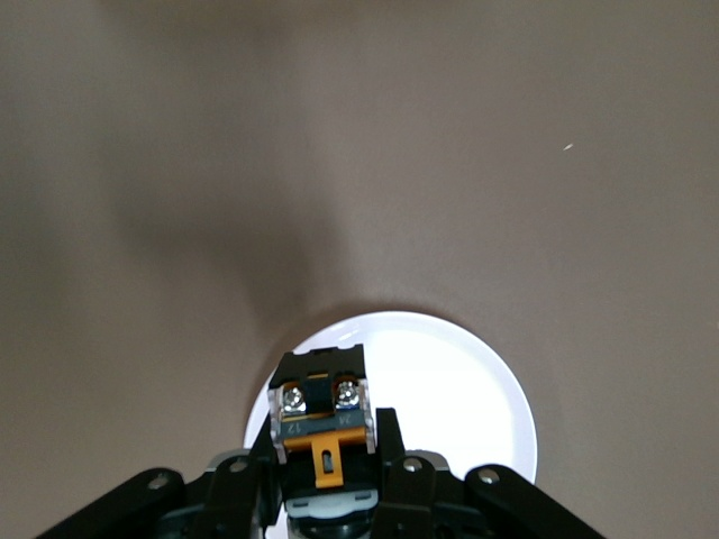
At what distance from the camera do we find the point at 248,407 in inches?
11.01

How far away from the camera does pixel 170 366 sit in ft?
0.907

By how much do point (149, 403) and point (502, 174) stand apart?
0.274 meters

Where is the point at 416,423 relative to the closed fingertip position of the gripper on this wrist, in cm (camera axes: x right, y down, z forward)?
(4.6, 3.9, 11.7)

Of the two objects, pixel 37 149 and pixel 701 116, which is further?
pixel 701 116

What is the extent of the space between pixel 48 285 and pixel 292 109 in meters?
0.190

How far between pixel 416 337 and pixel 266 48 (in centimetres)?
20.8

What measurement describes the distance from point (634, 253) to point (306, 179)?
0.228m

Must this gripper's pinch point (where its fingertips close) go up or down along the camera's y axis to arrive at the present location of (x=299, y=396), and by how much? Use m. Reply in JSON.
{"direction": "up", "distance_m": 0.023}

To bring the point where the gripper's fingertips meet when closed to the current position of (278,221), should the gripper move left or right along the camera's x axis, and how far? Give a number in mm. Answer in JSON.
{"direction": "left", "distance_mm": 43}

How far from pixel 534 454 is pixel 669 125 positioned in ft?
0.790

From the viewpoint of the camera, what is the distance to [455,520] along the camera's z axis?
104 millimetres

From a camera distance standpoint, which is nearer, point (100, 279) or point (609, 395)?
point (100, 279)

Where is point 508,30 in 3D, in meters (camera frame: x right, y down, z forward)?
(0.097, -0.160, 0.287)

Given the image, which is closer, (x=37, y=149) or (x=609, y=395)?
(x=37, y=149)

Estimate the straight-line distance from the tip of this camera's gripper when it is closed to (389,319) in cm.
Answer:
11.3

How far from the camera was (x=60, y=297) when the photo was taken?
0.890 ft

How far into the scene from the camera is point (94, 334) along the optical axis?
0.896ft

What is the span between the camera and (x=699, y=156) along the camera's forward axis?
11.74 inches

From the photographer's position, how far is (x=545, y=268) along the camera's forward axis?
292 millimetres

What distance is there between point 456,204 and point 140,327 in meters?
0.218

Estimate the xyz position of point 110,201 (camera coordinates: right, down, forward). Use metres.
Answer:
(-0.159, -0.044, 0.272)

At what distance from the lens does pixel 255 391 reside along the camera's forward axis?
0.918 feet

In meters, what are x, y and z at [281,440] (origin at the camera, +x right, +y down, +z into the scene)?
(-0.023, 0.048, 0.122)

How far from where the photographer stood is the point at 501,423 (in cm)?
28.2
